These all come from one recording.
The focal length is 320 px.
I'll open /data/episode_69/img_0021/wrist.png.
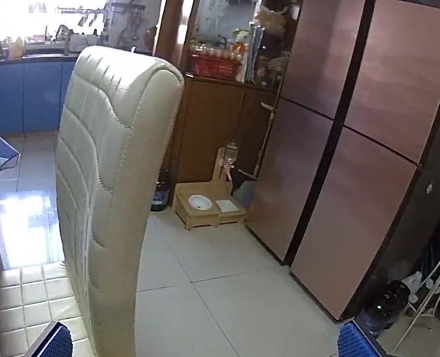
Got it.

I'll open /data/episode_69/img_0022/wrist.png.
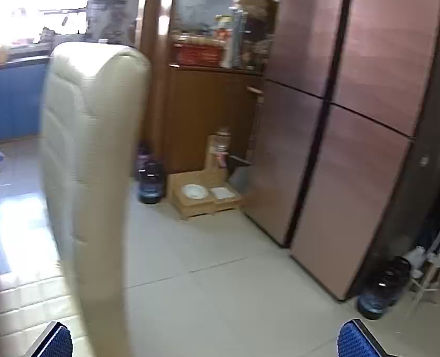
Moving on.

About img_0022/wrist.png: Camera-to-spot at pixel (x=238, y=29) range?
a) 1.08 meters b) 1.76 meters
b
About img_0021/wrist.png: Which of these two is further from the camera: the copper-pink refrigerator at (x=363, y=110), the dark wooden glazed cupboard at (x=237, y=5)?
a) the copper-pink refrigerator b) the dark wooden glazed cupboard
b
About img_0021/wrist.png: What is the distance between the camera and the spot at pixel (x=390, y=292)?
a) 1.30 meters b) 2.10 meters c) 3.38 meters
a
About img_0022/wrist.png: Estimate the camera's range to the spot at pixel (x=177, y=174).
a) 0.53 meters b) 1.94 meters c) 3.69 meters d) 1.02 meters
b
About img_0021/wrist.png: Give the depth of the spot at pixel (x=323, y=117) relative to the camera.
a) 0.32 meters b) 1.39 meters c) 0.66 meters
b
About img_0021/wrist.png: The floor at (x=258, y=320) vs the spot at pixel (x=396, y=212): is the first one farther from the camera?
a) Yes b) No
a
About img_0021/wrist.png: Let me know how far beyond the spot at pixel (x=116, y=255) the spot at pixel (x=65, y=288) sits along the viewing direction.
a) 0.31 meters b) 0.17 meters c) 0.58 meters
a
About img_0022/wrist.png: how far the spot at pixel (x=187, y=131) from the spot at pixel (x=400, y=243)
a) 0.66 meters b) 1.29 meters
b
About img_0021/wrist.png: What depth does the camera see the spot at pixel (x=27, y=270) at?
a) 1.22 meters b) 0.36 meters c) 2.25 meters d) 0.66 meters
d
